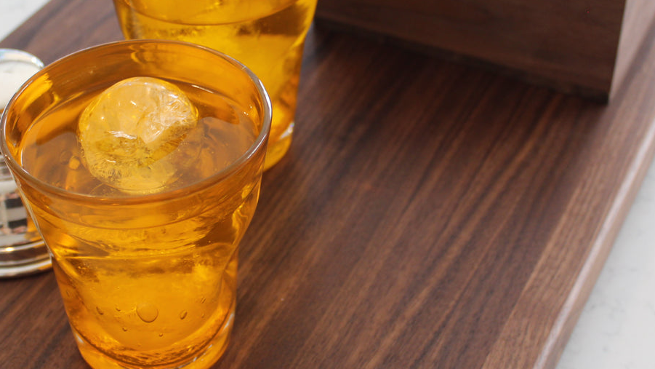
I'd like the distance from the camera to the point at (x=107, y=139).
approx. 569mm

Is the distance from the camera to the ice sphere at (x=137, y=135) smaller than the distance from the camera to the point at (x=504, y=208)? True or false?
true

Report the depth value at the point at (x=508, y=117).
approx. 739mm

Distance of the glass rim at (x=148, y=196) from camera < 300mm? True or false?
false

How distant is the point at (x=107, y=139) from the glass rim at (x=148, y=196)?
approx. 53mm

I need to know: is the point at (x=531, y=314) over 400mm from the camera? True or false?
true

